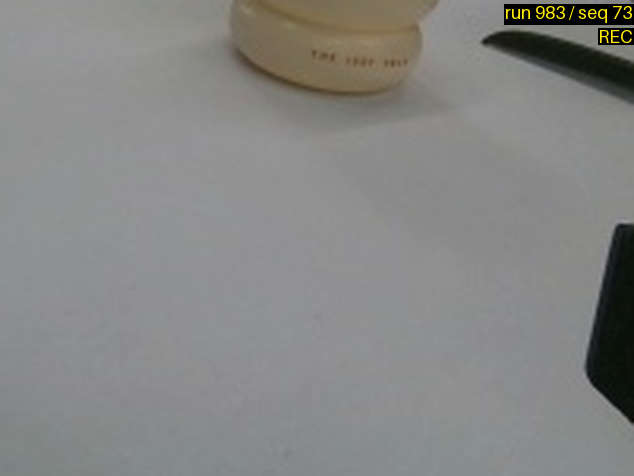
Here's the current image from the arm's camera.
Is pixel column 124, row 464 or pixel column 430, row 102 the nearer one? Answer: pixel column 124, row 464
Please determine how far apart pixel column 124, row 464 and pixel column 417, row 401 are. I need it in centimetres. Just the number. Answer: 8
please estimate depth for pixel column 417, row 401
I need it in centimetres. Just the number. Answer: 19
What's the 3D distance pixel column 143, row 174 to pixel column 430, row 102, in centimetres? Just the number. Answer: 18
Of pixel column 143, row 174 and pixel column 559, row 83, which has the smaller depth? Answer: pixel column 143, row 174
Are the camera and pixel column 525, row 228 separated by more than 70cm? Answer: No
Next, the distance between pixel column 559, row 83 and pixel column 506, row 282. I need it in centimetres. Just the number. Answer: 24
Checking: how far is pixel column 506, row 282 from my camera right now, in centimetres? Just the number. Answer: 25
